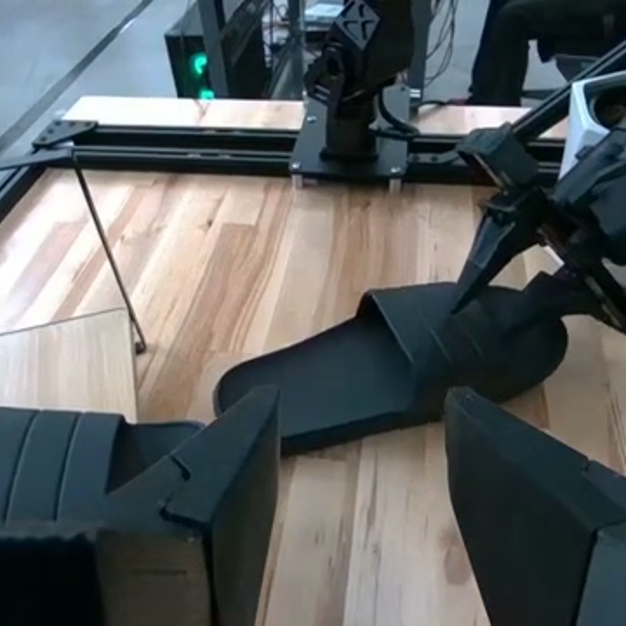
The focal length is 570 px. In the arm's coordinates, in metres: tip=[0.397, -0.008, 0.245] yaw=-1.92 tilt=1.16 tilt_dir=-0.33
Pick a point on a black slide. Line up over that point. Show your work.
Black slide: at (364, 376)
Spot straight below the gripper: below the picture
Error right in the picture ≈ 0.010 m
Error up in the picture ≈ 0.200 m
Picture right, in the arm's axes = (cos(yaw), sin(yaw)) = (cos(-1.92), sin(-1.92)) = (-0.342, -0.940)
Picture up, in the arm's axes = (-sin(yaw), cos(yaw)) = (0.940, -0.342)
Move = error right × picture right + error up × picture up = 0.010 × (-0.342, -0.940) + 0.200 × (0.940, -0.342) = (0.185, -0.078) m
Target = tip + move = (0.397, -0.008) + (0.185, -0.078) = (0.582, -0.086) m
Distance to move = √(0.185² + (-0.078)²) = 0.201 m
Lined up to begin with (within 0.02 m)? 0.201 ≥ 0.02, so no
